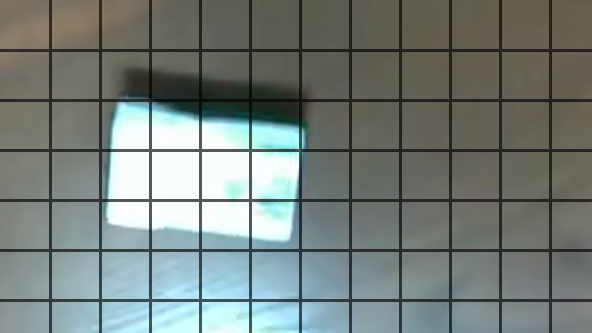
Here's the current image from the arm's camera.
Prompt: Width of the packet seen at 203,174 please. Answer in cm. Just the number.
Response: 8.6

